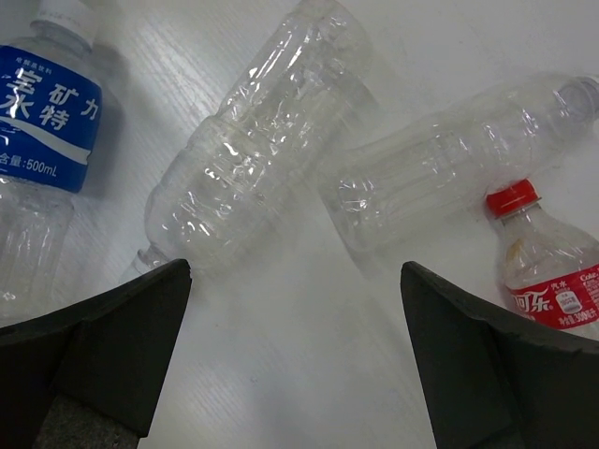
> If the right half of the photo were blacked out, could you still see the blue label at (51, 105)?
yes
> In a mirror-image copy of the picture, is the blue label at (51, 105) farther right than the red label at (562, 303)?
yes
